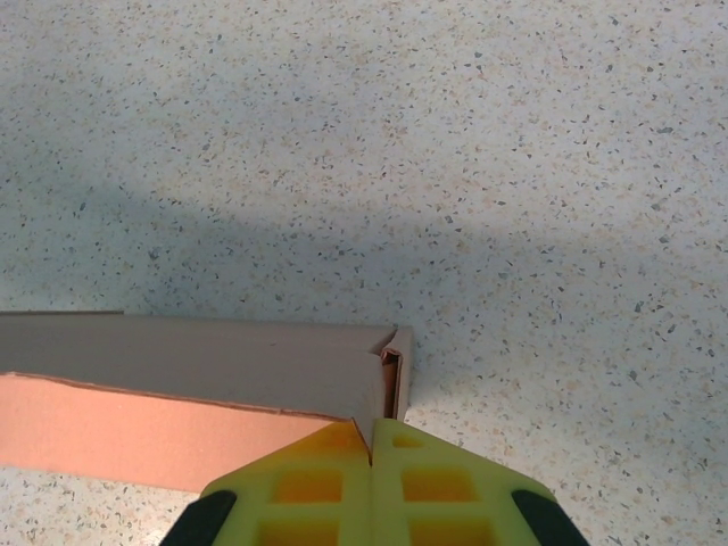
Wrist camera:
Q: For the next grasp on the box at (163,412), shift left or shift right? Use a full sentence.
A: With respect to the fingers, the box at (163,412) is located on the left.
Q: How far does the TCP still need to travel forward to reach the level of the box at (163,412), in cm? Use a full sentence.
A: The remaining forward travel before the fingers are even with the box at (163,412) is 1.0 cm.
